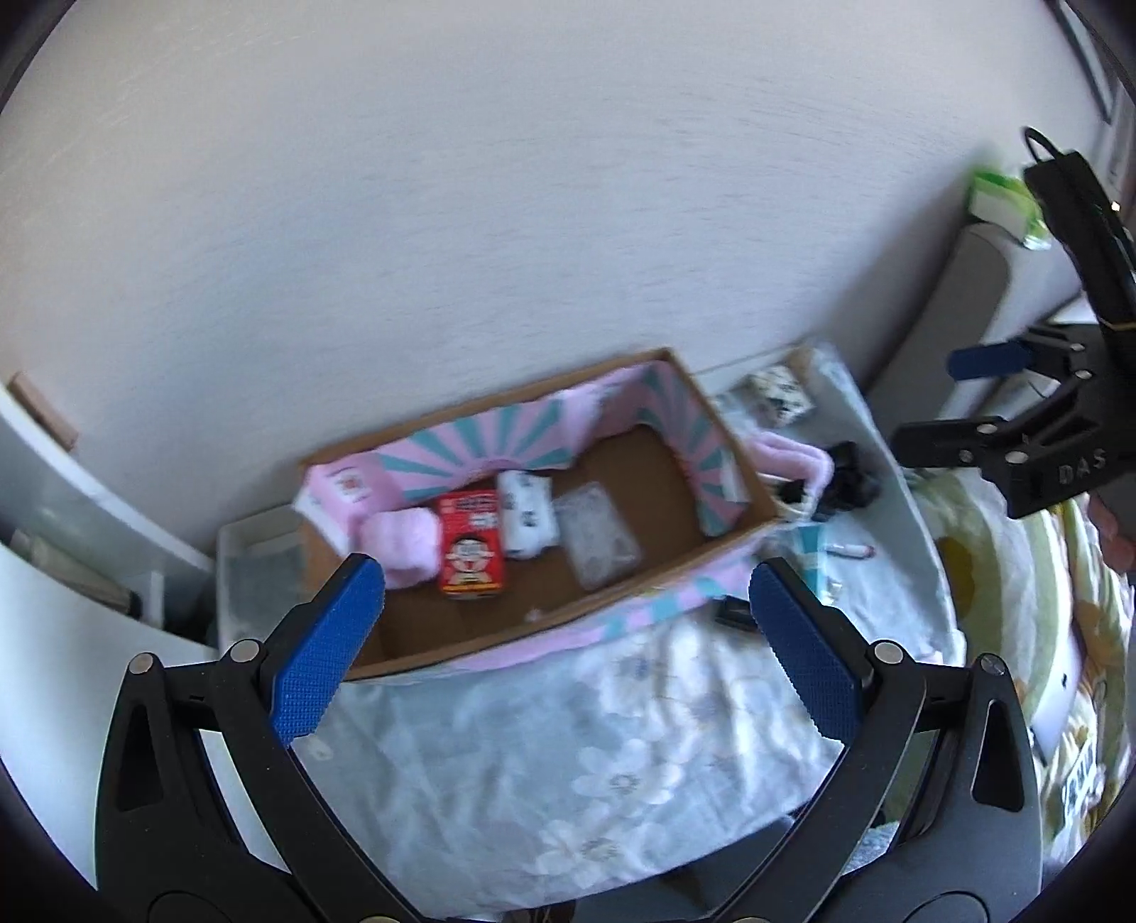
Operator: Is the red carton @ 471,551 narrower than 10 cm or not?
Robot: Yes.
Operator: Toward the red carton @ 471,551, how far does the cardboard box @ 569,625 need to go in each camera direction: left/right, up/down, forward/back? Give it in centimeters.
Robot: Left: 7.9 cm / up: 3.0 cm / forward: 8.3 cm.
